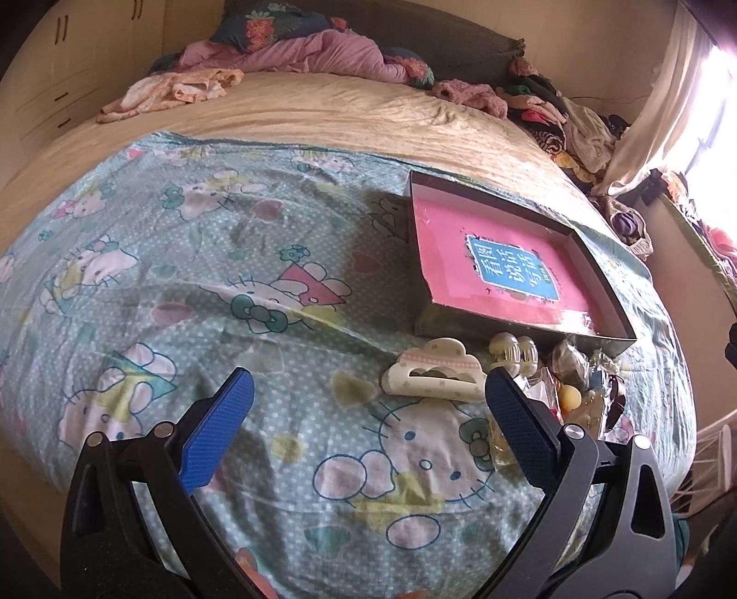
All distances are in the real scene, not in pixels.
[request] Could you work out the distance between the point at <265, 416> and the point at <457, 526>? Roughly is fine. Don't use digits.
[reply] fifteen centimetres
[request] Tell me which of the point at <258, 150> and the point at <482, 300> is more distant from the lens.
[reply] the point at <258, 150>
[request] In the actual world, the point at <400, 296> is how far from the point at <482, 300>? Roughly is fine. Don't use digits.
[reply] eight centimetres
